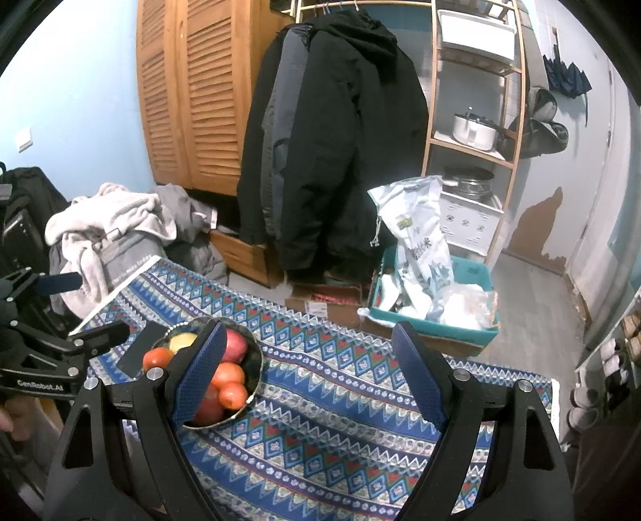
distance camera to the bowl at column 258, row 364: 393 mm
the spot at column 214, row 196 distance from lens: 1103 mm
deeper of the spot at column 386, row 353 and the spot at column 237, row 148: the spot at column 237, row 148
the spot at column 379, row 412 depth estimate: 355 mm
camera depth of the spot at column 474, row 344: 497 mm
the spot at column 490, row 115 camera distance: 633 mm
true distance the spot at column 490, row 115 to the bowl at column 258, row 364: 1093 mm
